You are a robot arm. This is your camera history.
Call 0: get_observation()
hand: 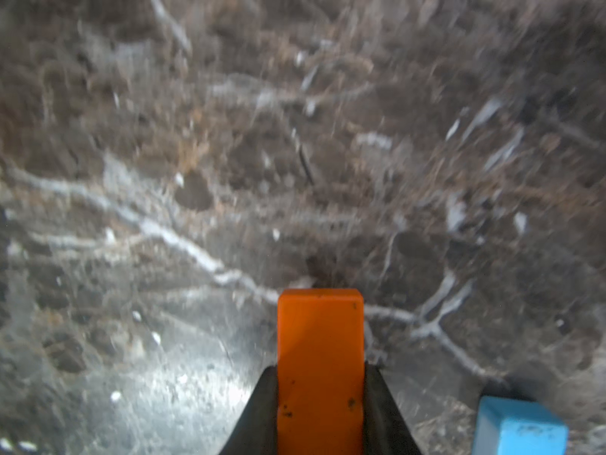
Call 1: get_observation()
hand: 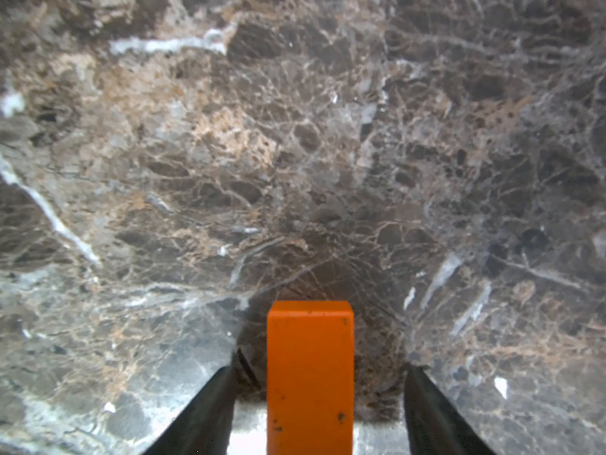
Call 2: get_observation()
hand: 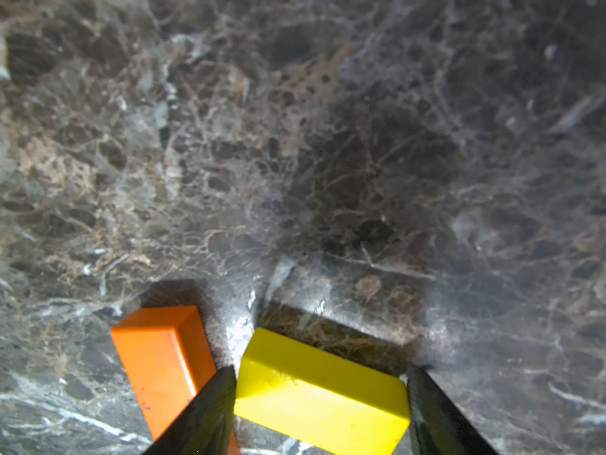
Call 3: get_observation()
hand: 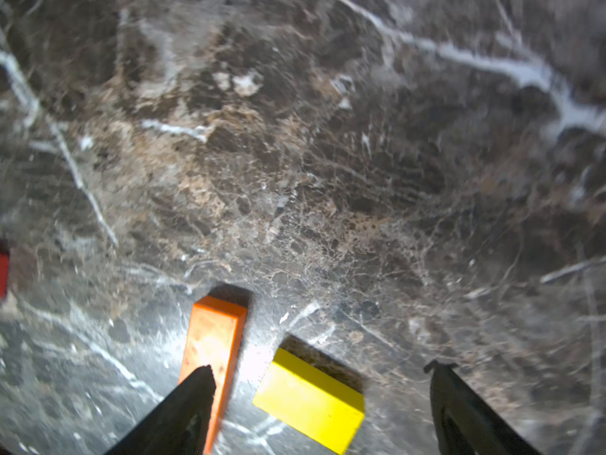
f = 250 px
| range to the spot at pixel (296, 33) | 14 cm. |
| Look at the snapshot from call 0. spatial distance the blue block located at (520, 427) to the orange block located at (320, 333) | 9 cm. |
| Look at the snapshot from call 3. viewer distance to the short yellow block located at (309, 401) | 15 cm. |
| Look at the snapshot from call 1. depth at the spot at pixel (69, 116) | 10 cm. |
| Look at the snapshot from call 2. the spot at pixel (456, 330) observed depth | 9 cm. |
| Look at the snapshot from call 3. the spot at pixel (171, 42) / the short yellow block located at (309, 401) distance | 21 cm. |
